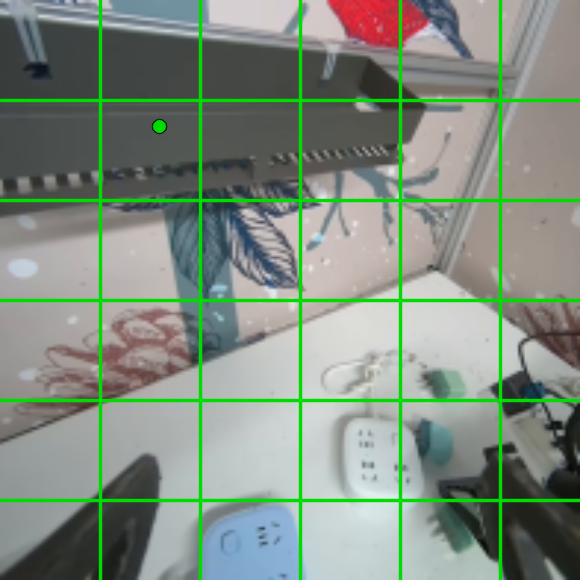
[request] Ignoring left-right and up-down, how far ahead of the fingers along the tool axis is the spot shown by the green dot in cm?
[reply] 17.5cm
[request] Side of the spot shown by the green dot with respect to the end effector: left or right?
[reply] Left
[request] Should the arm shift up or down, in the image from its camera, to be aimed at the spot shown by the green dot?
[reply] Up
